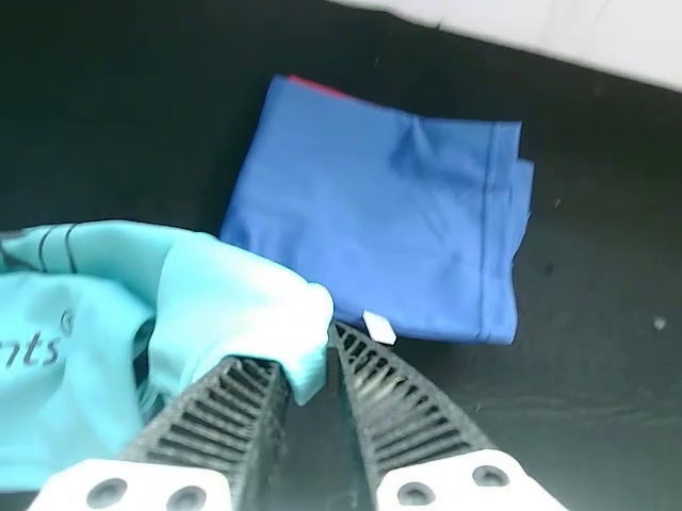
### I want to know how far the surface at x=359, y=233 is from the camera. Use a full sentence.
In camera coordinates, the surface at x=359, y=233 has a depth of 12 in.

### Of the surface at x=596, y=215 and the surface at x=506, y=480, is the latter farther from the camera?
no

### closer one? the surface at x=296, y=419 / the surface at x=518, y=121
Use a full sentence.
Looking at the surface at x=296, y=419 and the surface at x=518, y=121, the camera sits closer to the surface at x=296, y=419.

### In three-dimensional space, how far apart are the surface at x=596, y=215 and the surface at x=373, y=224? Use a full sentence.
Measured in 3D, the distance from the surface at x=596, y=215 to the surface at x=373, y=224 is 8 in.

